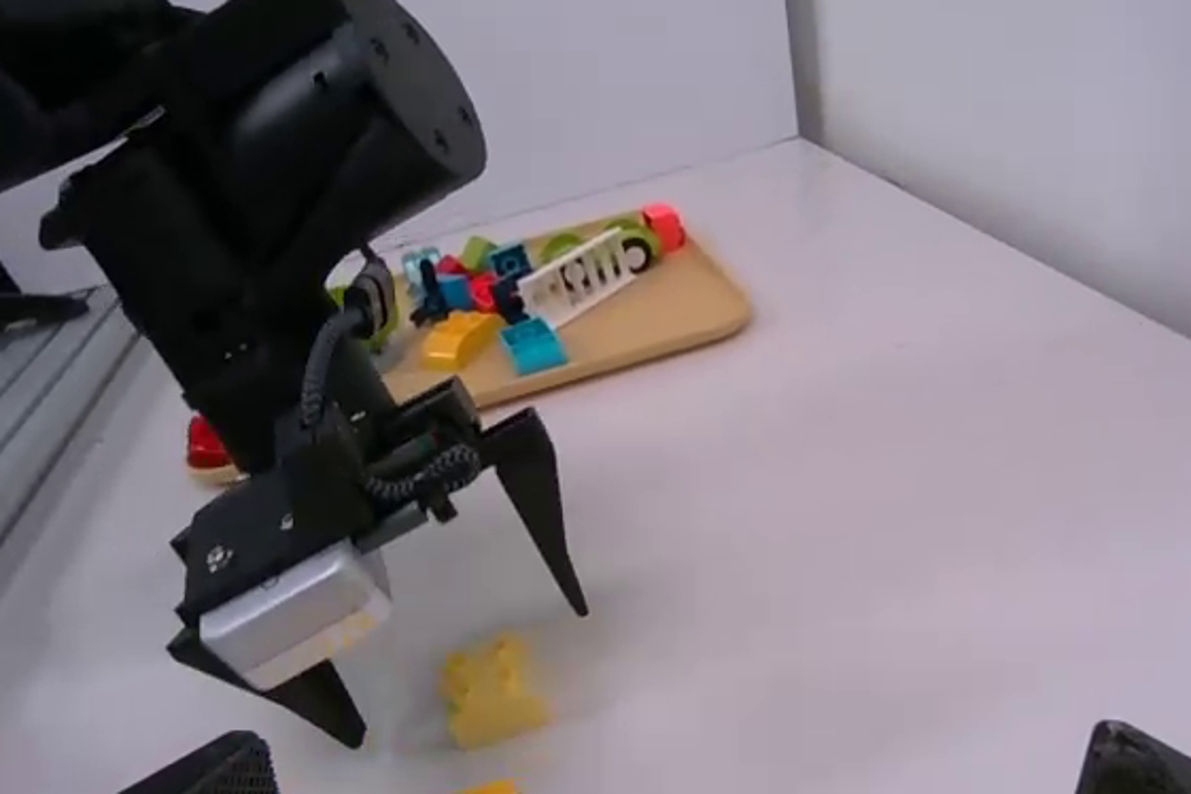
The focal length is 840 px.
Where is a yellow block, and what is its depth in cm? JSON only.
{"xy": [489, 691], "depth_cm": 31.3}
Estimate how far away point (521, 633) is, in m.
0.364
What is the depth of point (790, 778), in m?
0.284
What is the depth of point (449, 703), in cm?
31.4
